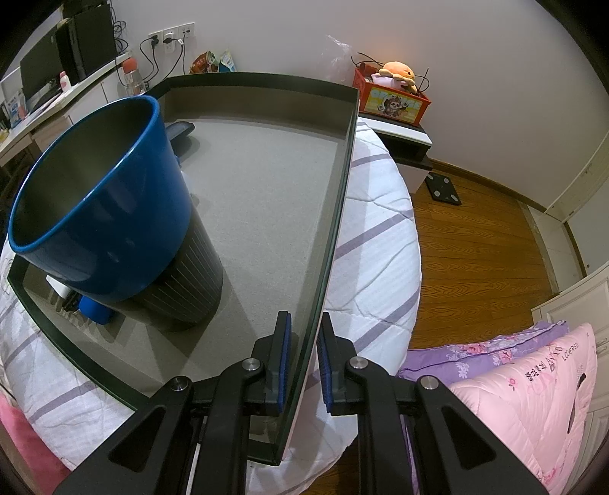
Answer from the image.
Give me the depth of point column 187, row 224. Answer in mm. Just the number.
86
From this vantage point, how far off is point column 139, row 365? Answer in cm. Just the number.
11.5
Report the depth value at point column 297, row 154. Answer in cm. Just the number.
20.6
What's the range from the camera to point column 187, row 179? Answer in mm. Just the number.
184
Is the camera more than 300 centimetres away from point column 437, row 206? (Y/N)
N.
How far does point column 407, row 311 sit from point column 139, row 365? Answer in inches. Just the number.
7.4
